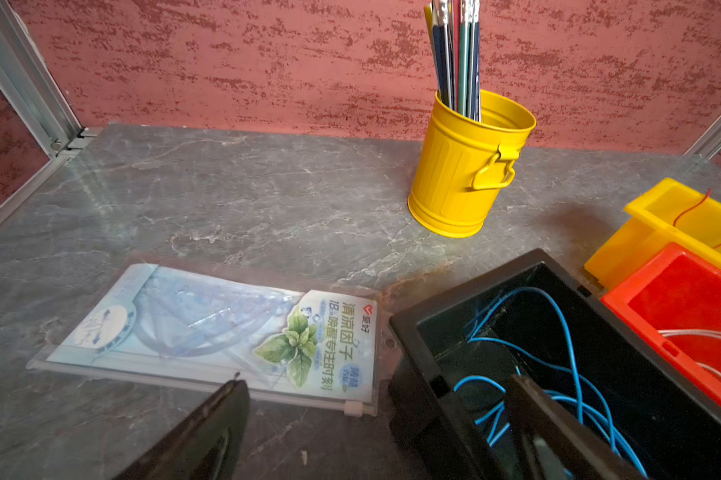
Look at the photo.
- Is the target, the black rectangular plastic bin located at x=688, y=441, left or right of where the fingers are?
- right
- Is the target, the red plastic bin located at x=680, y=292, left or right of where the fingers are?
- right
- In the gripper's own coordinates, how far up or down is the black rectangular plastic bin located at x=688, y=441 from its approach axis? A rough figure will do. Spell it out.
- down two inches
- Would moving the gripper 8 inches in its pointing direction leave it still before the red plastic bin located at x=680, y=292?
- no
